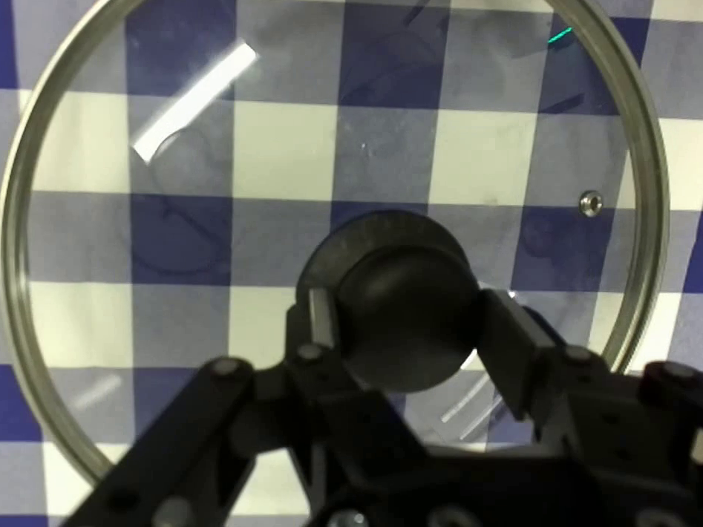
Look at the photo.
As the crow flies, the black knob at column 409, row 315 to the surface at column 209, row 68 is 14.1 cm.
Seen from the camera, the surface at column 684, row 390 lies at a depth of 11.9 cm.
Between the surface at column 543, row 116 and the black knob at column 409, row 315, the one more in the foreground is the black knob at column 409, row 315.
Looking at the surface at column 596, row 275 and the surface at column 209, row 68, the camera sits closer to the surface at column 209, row 68.
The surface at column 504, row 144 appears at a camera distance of 25.2 cm.
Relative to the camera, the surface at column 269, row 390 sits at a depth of 11.8 cm.
